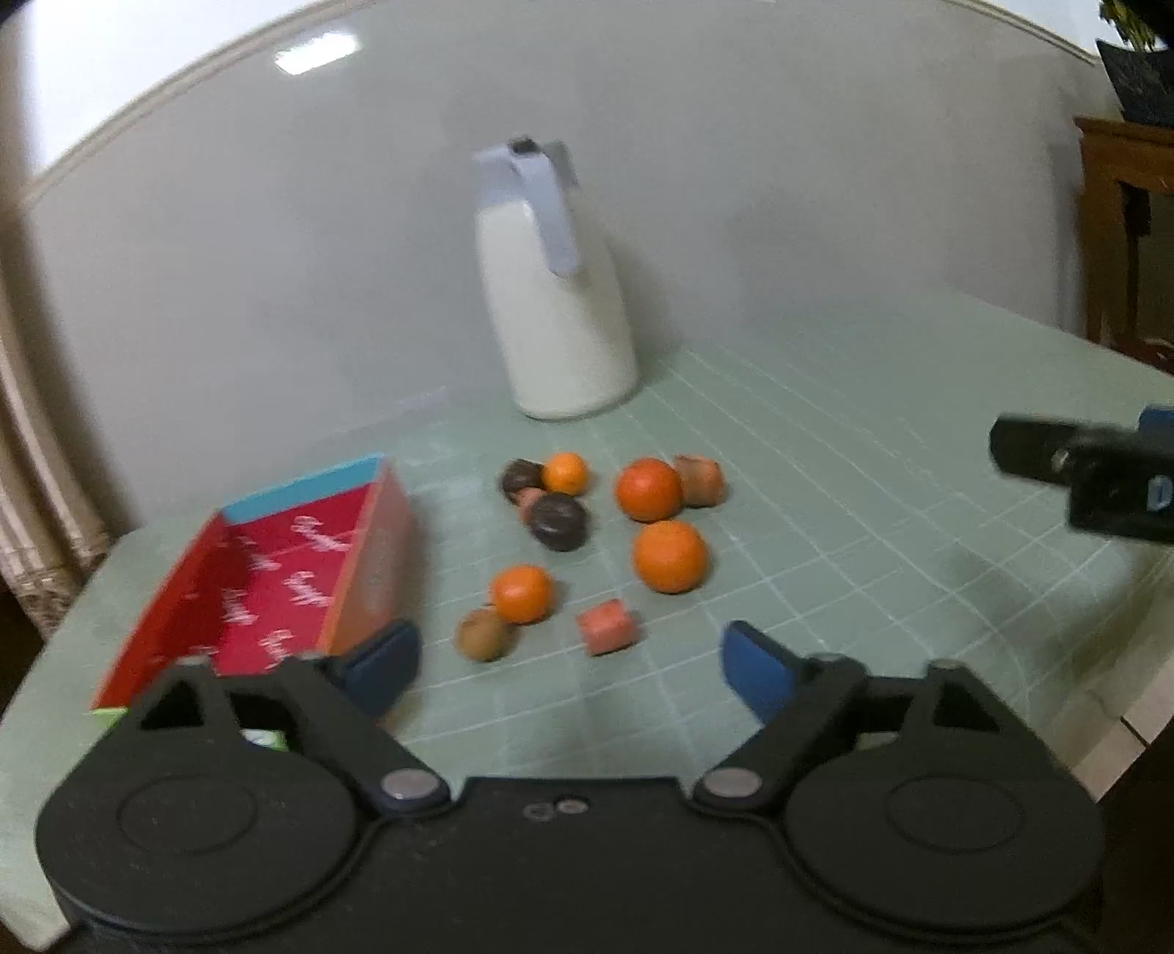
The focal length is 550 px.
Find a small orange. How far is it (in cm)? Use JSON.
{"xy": [521, 593], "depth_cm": 27.2}
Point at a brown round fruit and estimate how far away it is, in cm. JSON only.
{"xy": [483, 635], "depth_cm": 25.6}
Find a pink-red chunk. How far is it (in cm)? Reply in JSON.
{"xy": [607, 627], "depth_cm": 24.2}
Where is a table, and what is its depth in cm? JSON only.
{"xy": [843, 470], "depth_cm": 33.4}
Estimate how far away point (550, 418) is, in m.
0.514
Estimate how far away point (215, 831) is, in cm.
4.2
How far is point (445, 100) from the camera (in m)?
0.473
